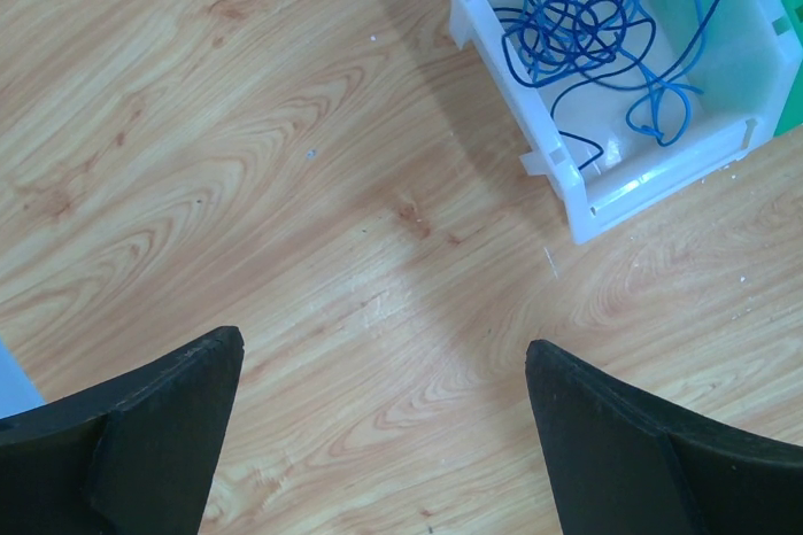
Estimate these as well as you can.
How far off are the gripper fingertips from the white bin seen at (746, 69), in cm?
Roughly 24 cm.
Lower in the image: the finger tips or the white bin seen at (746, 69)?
The finger tips.
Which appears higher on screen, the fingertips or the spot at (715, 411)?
The fingertips.
